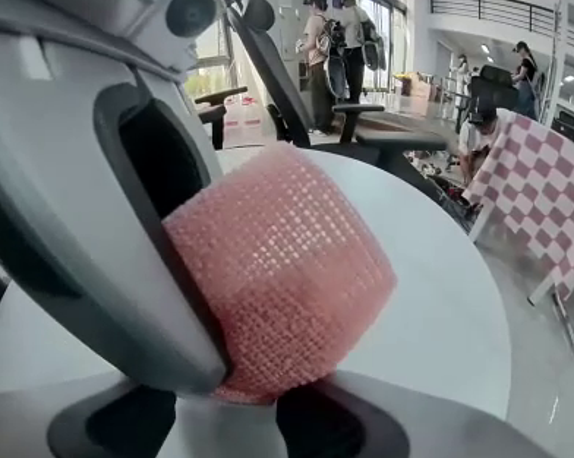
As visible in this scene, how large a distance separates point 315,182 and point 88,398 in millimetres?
84

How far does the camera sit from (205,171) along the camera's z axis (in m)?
0.092

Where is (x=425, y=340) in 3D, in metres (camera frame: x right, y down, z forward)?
(0.086, 0.063, 0.119)

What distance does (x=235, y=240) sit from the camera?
0.206ft

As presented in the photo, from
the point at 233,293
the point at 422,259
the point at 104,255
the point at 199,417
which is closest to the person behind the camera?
the point at 104,255

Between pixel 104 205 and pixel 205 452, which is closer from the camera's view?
pixel 104 205

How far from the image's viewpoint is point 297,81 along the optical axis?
9.534 feet

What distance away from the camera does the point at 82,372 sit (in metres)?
0.084

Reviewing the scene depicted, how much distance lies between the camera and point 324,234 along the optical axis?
0.215 feet

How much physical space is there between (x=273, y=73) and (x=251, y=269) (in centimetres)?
65.4

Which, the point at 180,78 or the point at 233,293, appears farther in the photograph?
the point at 180,78

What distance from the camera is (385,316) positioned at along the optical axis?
5.24 inches

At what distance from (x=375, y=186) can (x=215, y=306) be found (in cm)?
25.1

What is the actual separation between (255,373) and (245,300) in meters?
0.023

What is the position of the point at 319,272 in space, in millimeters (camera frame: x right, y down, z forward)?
(10, 13, 65)

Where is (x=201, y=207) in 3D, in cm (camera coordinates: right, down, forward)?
(-2.4, -0.7, 5.9)

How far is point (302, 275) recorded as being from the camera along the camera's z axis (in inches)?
2.52

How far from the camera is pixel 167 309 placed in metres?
0.045

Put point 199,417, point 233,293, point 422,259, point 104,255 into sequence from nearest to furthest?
point 104,255
point 233,293
point 199,417
point 422,259

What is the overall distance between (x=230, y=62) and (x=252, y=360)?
367.6cm

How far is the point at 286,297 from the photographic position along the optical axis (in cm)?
6.3

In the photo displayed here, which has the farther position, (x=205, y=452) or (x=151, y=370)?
(x=205, y=452)

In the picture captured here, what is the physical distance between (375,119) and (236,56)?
6.677ft
